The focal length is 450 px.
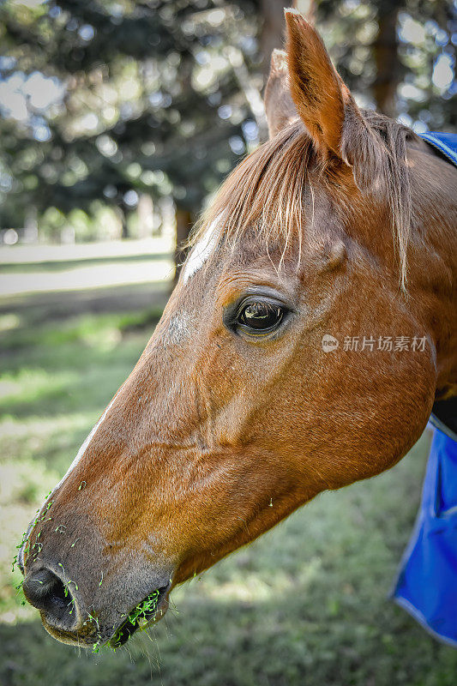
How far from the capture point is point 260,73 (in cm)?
645

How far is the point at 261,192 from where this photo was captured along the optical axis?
4.67ft

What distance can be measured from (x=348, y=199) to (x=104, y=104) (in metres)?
10.9

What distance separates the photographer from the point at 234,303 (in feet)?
4.35

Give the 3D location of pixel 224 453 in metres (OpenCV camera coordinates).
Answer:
(-0.01, 0.34, 1.38)

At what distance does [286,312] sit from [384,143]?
0.63 meters

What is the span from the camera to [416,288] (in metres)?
1.41

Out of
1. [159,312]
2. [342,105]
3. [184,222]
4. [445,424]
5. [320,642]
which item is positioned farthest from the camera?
[159,312]

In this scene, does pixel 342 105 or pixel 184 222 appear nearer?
pixel 342 105

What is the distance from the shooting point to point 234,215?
56.4 inches

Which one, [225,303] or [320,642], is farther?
[320,642]

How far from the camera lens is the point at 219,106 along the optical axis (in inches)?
291

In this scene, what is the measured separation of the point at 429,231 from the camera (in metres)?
1.42

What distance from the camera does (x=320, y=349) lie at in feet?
4.42

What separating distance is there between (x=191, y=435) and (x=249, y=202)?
29.7 inches

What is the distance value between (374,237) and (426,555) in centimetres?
207

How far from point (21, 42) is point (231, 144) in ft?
11.0

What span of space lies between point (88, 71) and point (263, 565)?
6.83 metres

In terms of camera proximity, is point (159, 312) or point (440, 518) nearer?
point (440, 518)

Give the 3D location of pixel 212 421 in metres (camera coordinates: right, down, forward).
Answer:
(-0.05, 0.24, 1.37)

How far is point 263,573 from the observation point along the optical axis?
3562 mm

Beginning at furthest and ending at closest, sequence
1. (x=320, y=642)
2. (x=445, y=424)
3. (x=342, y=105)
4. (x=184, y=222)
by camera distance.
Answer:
1. (x=184, y=222)
2. (x=320, y=642)
3. (x=445, y=424)
4. (x=342, y=105)

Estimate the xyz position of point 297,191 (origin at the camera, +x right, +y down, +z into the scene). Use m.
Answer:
(0.21, -0.46, 1.38)
